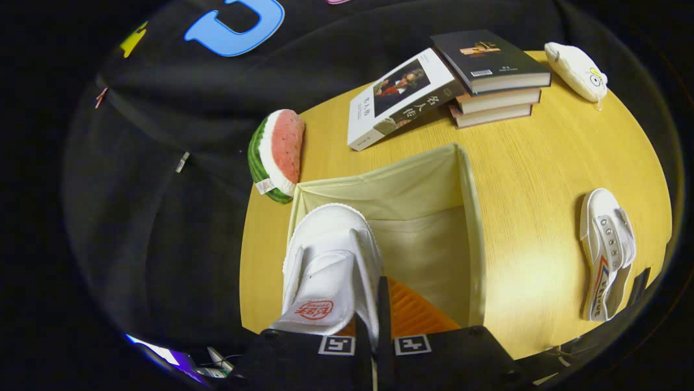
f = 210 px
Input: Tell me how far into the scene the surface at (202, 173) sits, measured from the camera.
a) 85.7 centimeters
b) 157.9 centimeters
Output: a
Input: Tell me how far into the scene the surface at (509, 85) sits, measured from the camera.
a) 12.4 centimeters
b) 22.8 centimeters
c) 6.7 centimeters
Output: b
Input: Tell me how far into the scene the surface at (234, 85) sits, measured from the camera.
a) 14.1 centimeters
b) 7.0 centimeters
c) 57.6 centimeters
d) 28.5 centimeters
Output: c
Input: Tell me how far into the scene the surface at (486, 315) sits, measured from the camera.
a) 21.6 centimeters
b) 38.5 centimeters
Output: a
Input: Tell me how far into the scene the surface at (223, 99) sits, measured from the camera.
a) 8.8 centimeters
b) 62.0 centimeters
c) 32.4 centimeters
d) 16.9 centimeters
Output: b
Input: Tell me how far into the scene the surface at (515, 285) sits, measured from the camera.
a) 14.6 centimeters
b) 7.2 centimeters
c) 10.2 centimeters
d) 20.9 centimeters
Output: d
